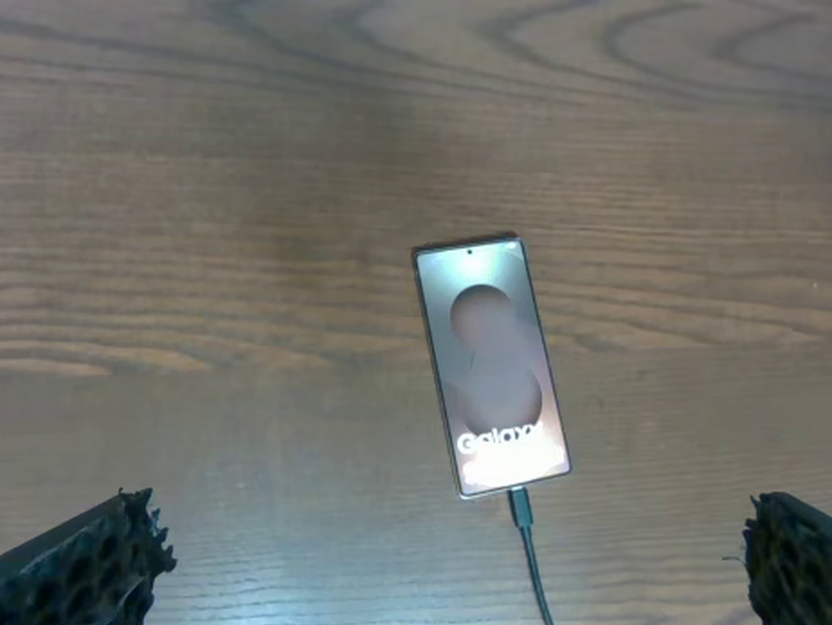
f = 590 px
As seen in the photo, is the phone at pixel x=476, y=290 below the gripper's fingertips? no
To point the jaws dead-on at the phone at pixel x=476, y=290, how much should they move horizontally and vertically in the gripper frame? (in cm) right 2.5, then down 7.9
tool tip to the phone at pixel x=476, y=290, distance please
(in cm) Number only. 30.2
